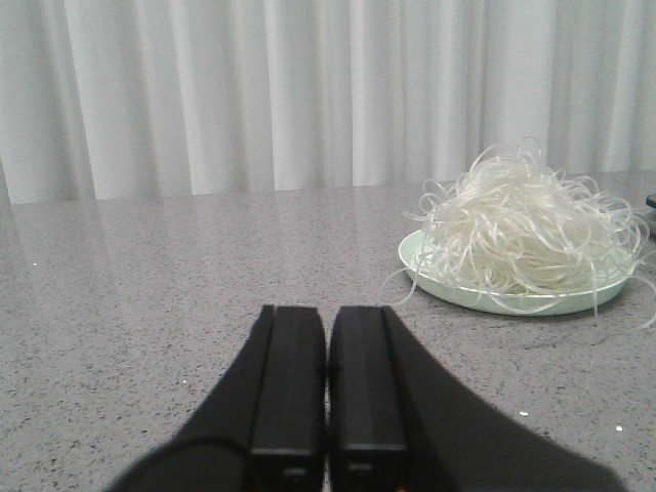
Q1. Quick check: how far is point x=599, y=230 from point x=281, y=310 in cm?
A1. 32.9 cm.

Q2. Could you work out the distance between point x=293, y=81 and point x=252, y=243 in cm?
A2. 31.4 cm.

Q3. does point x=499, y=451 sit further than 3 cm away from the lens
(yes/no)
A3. Yes.

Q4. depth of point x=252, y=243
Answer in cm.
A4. 55.2 cm.

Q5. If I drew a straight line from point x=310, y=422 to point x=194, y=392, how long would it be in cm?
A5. 24.0 cm.

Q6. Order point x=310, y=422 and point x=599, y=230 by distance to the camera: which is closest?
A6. Point x=310, y=422.

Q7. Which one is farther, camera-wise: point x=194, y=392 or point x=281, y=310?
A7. Point x=194, y=392.

